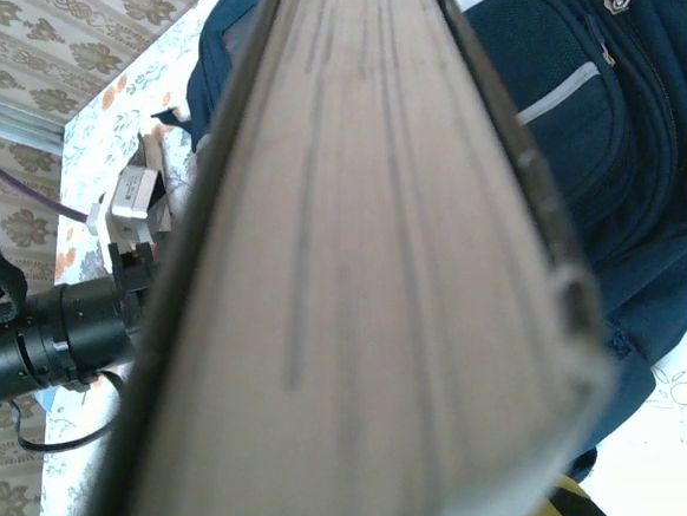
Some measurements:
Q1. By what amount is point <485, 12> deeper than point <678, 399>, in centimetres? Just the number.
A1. 5.2

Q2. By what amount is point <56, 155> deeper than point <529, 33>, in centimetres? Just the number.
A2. 58.1

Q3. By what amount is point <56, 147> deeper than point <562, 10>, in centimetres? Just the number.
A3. 57.9

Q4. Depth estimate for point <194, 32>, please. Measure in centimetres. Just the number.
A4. 56.8

